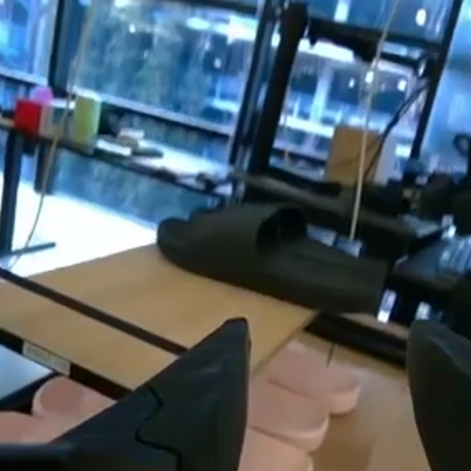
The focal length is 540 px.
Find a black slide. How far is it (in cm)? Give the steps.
Location: (242, 244)
Edges: (173, 219), (384, 282)
Span in pixels = sqrt((384 - 173)^2 + (282 - 219)^2) = 220 px
Actual span: about 22.4 cm
Depth = focal length * actual span / span in pixels = 540 * 22.4 / 220 = 55.0 cm
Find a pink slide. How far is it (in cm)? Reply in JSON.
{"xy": [297, 370], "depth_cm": 65.3}
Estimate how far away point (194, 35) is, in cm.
329.9
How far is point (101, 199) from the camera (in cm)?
343.5
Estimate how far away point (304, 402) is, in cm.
58.6
